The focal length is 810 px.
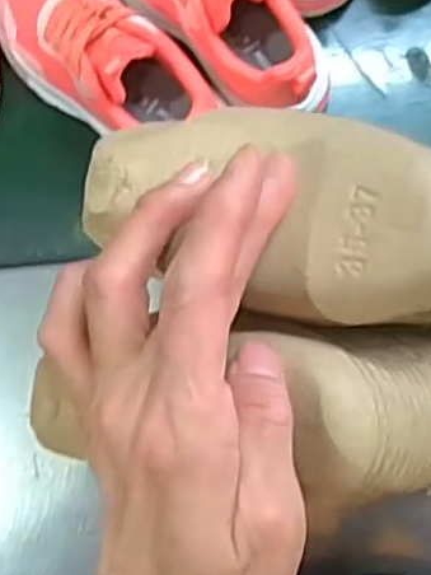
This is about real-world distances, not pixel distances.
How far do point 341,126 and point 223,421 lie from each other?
0.360 ft

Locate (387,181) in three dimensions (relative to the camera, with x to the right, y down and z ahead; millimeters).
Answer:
(54, -33, 252)

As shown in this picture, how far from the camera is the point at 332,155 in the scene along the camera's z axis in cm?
26.4

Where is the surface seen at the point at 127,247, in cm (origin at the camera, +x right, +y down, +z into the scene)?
(-2.6, -1.2, 24.6)

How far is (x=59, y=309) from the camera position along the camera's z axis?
0.263m

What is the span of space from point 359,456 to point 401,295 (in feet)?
0.171

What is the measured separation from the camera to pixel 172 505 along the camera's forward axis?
220 mm

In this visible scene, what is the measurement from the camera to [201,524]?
22.0cm

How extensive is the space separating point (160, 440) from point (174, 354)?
0.023 m

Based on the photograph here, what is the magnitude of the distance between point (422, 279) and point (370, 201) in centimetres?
3.0

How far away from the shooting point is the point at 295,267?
0.852ft

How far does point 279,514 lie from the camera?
225 millimetres

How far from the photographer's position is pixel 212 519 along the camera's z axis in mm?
220

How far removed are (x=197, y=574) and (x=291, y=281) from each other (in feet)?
0.304

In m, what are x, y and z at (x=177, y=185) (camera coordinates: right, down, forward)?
(-0.011, -0.032, 0.254)

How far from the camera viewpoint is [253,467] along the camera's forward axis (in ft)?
0.759

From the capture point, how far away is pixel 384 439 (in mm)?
260

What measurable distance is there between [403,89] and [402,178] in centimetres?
34.6
